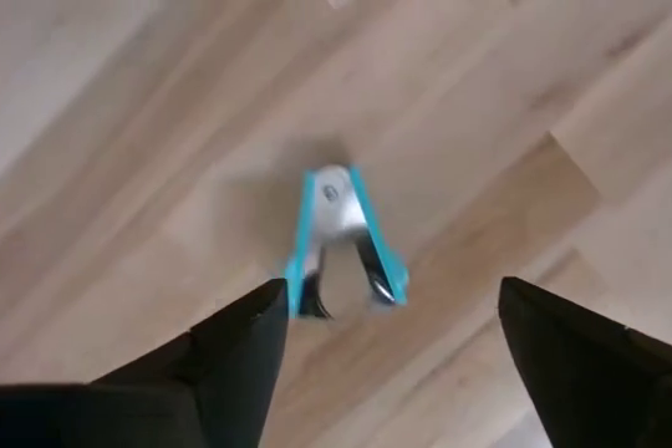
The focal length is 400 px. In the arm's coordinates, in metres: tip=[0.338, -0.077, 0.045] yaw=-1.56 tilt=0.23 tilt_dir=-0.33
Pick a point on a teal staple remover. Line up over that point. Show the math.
Teal staple remover: at (335, 207)
Where the gripper would land: (383, 261)
Gap right in the picture ≈ -0.017 m
Gap up in the picture ≈ 0.020 m
Picture right, in the arm's axes = (cos(yaw), sin(yaw)) = (cos(-1.56), sin(-1.56)) = (0.011, -1.000)
Picture up, in the arm's axes = (-sin(yaw), cos(yaw)) = (1.000, 0.011)
Move = gap right * picture right + gap up * picture up = -0.017 * (0.011, -1.000) + 0.020 * (1.000, 0.011) = (0.020, 0.017) m
New position = tip + move = (0.338, -0.077) + (0.020, 0.017) = (0.358, -0.060) m
Length of the move = sqrt(0.020^2 + 0.017^2) = 0.026 m
Already lined up (within 0.02 m)? 0.026 >= 0.02, so no
